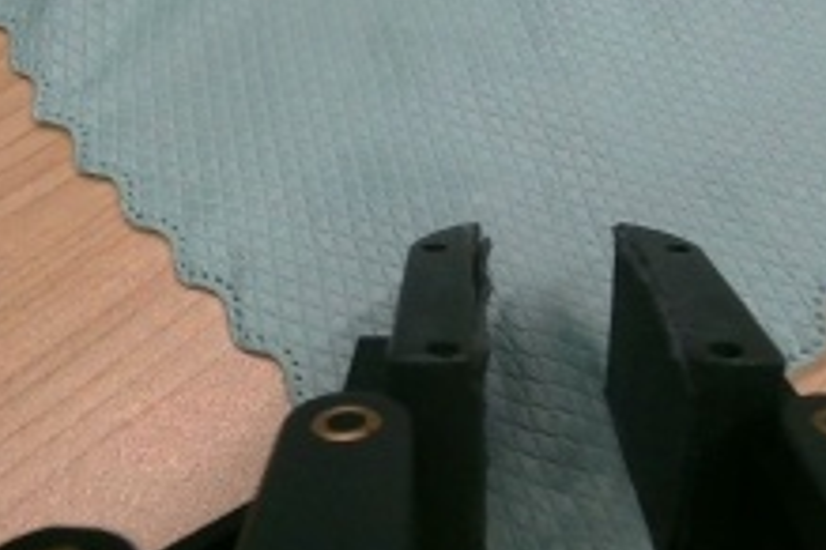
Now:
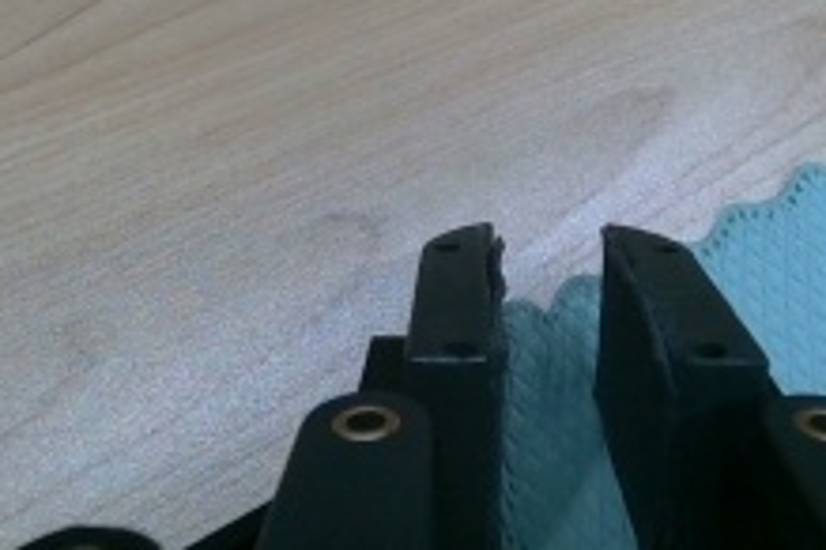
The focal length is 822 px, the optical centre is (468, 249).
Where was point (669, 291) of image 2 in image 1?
on the gripper
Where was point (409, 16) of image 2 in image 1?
out of view
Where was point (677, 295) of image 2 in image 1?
on the gripper
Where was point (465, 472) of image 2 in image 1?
on the gripper
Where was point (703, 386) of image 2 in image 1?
on the gripper
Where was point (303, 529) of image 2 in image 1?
on the gripper
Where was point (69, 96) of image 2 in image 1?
out of view
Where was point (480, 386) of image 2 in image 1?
on the gripper
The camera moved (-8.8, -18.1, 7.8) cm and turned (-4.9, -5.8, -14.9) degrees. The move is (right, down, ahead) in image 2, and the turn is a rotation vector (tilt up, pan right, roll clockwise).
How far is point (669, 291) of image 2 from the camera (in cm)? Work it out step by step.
In image 1: it moves with the camera, so can't triangulate
Depth by eye ≈ 8.1 cm
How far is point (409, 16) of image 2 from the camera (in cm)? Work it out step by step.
In image 1: out of view, so can't triangulate
Depth by eye ≈ 13.7 cm
